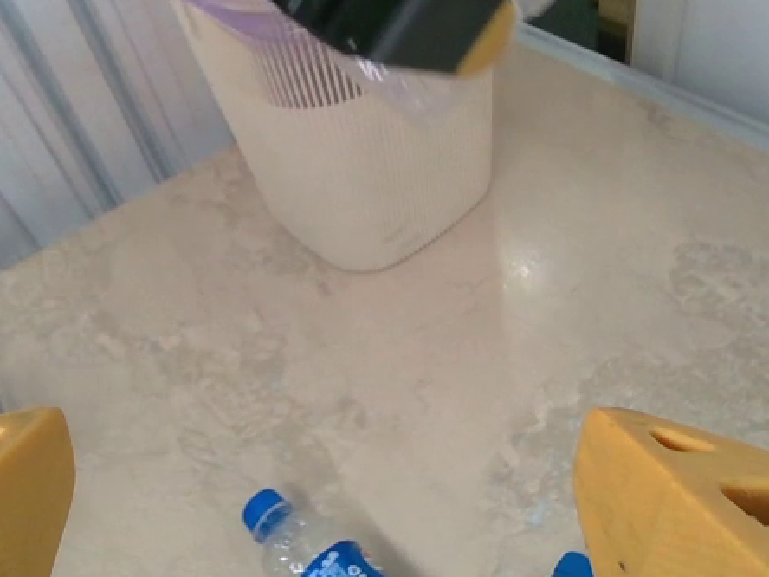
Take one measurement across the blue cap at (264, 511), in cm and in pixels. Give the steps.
Real size ≈ 2.8 cm
Edges: (248, 528), (280, 496)
Apparent size = √((280 − 248)² + (528 − 496)²) = 45 px
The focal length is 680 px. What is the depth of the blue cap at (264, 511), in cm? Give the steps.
Distance from the camera = focal length × real size ÷ apparent size = 680 × 2.8 ÷ 45 = 42.3 cm
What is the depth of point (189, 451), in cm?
53.8
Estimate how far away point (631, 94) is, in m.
0.737
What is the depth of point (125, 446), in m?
0.555
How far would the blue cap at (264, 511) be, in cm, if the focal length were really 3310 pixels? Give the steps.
Distance from the camera = focal length × real size ÷ apparent size = 3310 × 2.8 ÷ 45 = 206.0 cm
